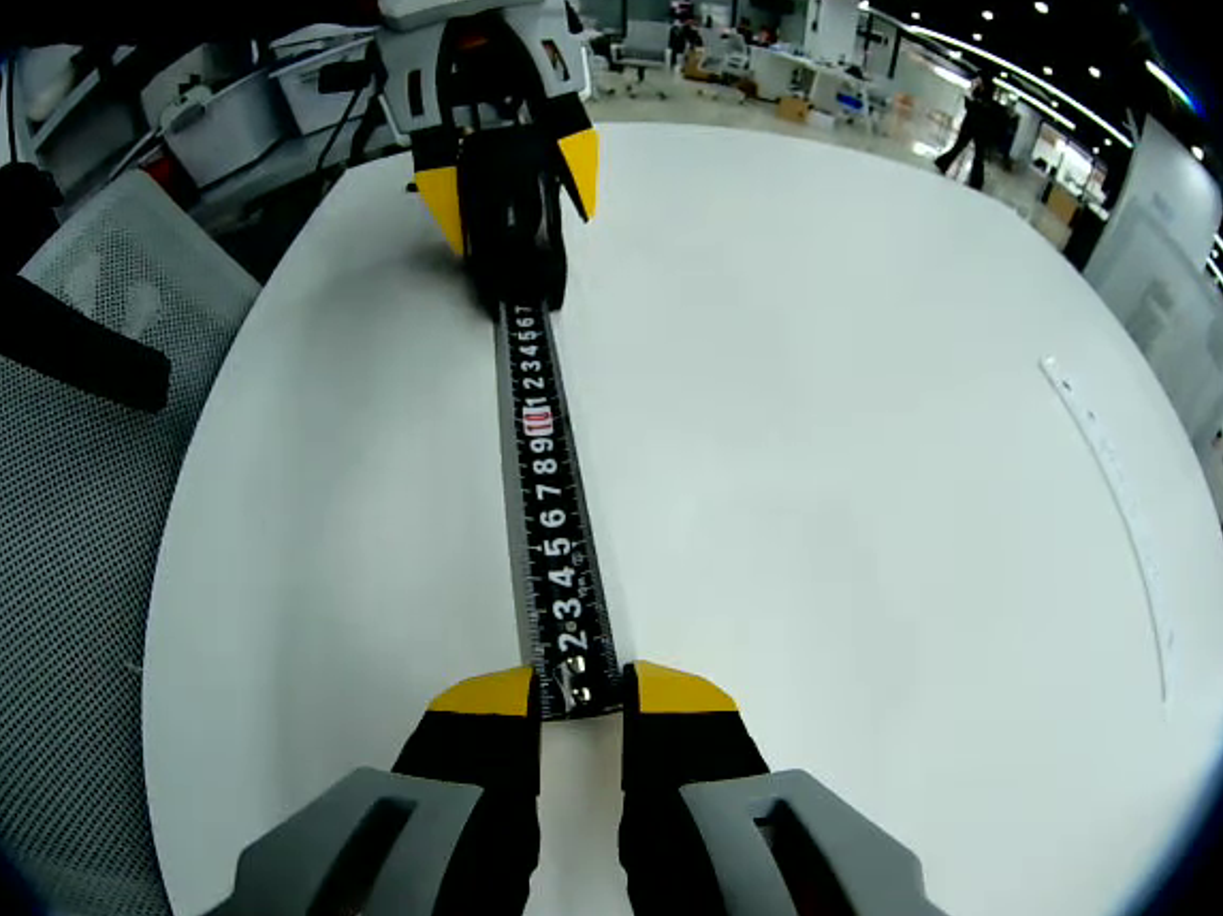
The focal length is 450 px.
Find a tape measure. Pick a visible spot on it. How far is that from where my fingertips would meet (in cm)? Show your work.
Where the fingertips would meet: at (596, 650), depth ≈ 12.5 cm
Tape measure: at (562, 598), depth ≈ 12.8 cm
Forward = object depth − fingertip depth = 12.8 − 12.5 = 0.3 cm
Right of the fingertips ≈ -1.0 cm
Down from the fingertips ≈ -1.6 cm
Total distance = √(forward² + right² + down²) = √(0.3² + (-1.0)² + (-1.6)²) = 1.9 cm
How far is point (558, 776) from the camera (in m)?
0.108
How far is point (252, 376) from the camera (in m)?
0.207
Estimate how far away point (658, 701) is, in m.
0.081
